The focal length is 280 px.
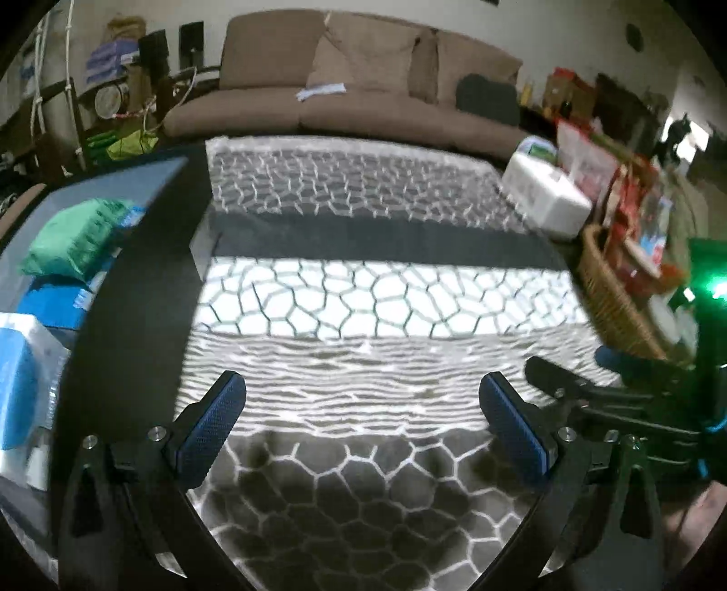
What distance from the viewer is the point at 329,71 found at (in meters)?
1.097

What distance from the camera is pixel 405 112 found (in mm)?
960

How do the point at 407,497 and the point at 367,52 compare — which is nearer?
the point at 407,497

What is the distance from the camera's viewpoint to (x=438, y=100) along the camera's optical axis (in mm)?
1251

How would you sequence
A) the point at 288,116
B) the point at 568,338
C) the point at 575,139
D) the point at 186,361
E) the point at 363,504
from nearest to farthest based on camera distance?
the point at 363,504, the point at 186,361, the point at 568,338, the point at 575,139, the point at 288,116

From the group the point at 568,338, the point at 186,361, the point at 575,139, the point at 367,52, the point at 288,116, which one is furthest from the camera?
the point at 367,52

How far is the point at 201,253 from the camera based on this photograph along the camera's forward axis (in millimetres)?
250

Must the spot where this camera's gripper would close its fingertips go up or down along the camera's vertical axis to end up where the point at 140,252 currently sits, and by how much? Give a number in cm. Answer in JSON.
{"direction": "up", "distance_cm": 6.0}

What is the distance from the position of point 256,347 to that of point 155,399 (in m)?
0.100

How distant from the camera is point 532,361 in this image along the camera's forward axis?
0.152 metres

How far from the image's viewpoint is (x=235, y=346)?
0.726 feet

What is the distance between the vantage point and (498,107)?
1.185 m

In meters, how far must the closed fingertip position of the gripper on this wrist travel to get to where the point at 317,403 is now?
0.091

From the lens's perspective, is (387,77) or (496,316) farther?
(387,77)

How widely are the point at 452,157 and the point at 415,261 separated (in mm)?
437

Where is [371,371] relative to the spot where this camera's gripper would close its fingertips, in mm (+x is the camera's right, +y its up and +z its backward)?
(8, -29, -94)

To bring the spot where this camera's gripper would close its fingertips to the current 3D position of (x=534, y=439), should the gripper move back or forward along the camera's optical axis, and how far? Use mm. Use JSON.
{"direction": "back", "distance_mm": 69}

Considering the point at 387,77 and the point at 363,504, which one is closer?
the point at 363,504

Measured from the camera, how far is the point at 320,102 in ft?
2.992

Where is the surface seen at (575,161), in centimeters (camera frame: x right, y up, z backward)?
(41.8, 25.7, -38.3)

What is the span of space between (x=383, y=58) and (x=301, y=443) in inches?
63.45

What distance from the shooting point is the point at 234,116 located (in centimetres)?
86.7

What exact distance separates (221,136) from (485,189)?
1009 mm

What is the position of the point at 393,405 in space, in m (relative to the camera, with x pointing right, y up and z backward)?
(0.025, -0.088, -0.207)

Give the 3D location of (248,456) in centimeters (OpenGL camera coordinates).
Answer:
(-8.0, -11.6, -16.3)

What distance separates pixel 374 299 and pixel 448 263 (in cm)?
11.5

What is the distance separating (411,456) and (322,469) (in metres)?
0.065
